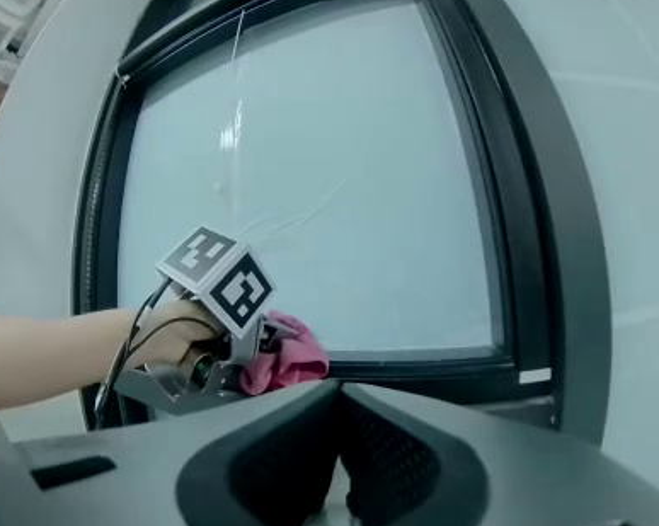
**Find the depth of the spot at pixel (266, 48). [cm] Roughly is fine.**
About 46 cm

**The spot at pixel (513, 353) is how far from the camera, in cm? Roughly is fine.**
About 23 cm

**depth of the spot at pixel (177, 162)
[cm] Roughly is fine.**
About 51 cm

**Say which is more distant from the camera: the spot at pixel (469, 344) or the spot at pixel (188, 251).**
The spot at pixel (469, 344)

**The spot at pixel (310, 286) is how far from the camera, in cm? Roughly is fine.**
About 38 cm

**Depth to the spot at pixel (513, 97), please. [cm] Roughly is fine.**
About 22 cm

